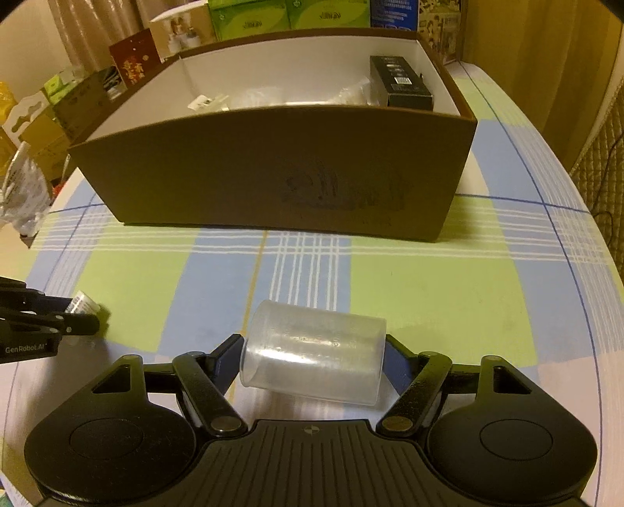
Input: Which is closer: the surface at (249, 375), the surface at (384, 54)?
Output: the surface at (249, 375)
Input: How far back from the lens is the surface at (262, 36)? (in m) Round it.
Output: 0.29 m
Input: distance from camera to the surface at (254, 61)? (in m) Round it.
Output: 0.32 m
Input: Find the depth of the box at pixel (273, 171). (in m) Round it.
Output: 0.19 m
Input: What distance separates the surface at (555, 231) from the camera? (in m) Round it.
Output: 0.22 m
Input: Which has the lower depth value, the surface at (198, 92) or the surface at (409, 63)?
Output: the surface at (409, 63)
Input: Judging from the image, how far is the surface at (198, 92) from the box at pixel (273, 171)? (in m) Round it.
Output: 0.31 m
